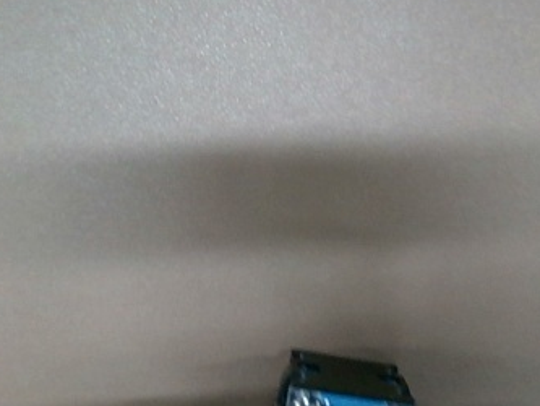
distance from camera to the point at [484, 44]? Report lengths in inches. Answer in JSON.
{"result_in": 6.7}
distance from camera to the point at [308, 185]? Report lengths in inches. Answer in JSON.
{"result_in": 6.9}
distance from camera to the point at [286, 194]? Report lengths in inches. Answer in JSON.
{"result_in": 7.0}
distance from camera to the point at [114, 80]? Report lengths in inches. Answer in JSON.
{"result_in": 6.8}
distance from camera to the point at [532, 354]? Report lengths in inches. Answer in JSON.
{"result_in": 7.1}
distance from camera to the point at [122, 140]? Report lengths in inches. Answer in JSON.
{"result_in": 6.9}
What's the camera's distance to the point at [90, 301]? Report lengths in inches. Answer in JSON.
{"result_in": 7.2}
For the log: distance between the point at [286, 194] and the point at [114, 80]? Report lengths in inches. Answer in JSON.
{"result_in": 2.2}
